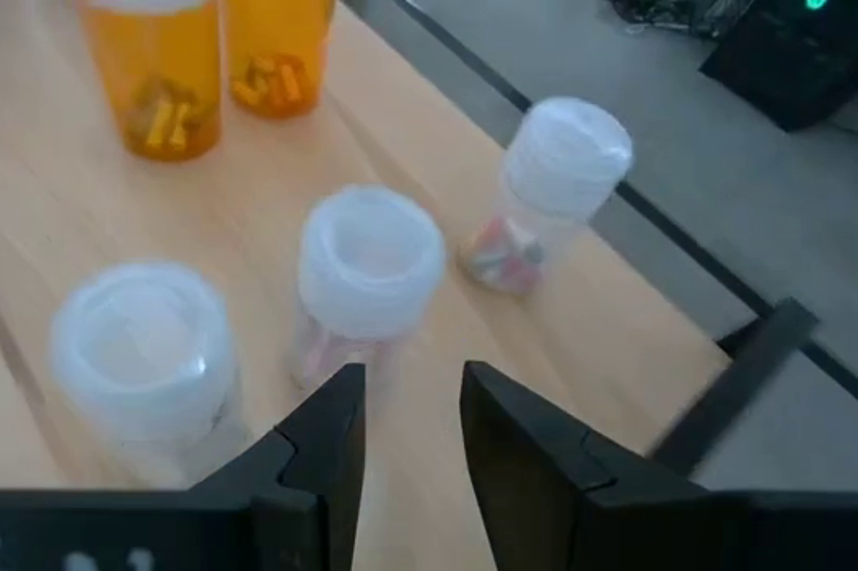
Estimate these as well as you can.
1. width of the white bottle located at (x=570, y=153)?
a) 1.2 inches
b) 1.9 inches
a
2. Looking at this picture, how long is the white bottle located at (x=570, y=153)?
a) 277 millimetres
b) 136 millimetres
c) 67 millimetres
c
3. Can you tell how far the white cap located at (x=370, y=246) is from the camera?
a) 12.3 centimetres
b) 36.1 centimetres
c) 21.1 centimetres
a
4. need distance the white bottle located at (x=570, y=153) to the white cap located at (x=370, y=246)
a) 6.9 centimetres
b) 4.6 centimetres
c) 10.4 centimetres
a
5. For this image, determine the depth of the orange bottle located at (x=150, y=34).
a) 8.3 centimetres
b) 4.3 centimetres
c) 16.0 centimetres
c
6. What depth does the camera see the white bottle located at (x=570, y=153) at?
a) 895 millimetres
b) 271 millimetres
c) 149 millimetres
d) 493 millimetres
c
